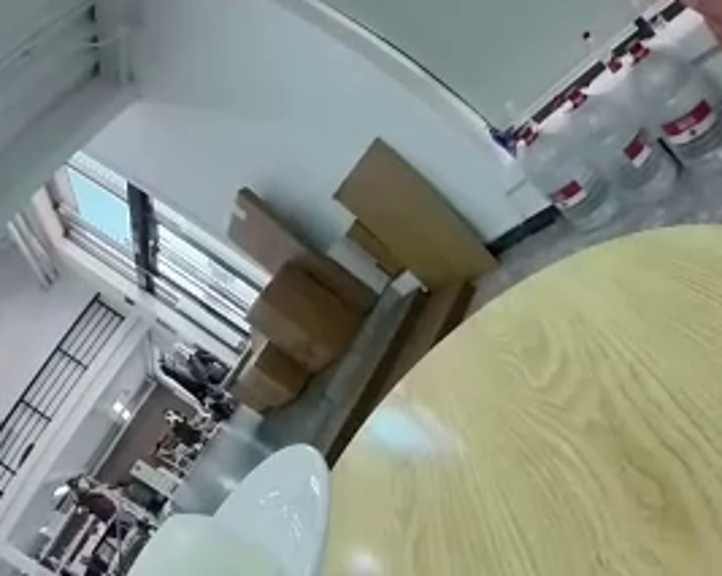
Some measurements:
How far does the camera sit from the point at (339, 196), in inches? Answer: around 107.9 inches
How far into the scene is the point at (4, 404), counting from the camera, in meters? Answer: around 3.210 meters
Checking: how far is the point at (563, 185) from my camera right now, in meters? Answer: around 1.784 meters
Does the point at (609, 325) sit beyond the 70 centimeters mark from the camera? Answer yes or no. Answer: no
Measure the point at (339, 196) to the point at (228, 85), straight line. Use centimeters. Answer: around 96.1 centimeters
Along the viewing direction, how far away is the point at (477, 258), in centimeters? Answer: around 248.6 centimeters
